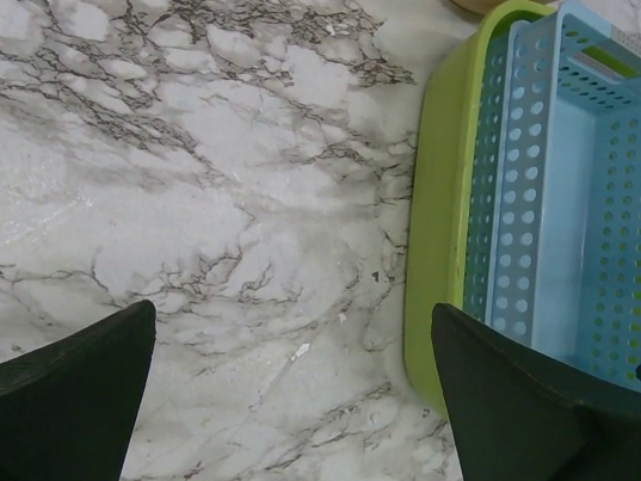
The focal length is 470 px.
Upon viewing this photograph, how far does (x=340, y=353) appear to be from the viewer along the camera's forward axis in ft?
1.217

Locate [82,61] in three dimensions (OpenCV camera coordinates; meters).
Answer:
(-0.139, -0.105, 0.272)

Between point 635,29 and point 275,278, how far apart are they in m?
0.592

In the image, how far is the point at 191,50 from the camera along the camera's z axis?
1.005ft

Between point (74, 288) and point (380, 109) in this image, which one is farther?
point (380, 109)

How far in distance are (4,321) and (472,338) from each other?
0.255 m

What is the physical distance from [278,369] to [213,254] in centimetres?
9.9

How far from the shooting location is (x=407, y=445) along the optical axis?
411 millimetres

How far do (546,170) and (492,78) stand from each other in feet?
0.282

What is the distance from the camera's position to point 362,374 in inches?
15.08

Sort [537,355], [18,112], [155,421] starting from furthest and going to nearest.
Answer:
[155,421], [18,112], [537,355]

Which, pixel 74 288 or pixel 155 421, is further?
pixel 155 421

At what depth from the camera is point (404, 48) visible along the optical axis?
401 mm

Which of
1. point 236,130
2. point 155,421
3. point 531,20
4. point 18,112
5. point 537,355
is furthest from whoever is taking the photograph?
point 531,20

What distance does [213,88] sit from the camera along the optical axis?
1.029 ft

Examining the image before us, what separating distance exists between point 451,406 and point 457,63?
296 millimetres

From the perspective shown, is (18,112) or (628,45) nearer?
(18,112)

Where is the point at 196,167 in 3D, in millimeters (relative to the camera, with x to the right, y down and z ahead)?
(-82, -48, 309)

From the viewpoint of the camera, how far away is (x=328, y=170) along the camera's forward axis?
36.3 centimetres

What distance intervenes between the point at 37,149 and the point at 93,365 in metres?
0.206

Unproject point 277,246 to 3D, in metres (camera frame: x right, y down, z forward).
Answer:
(-0.031, 0.004, 0.341)

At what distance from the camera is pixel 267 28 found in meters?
0.335

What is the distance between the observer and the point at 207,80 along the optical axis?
0.312 meters
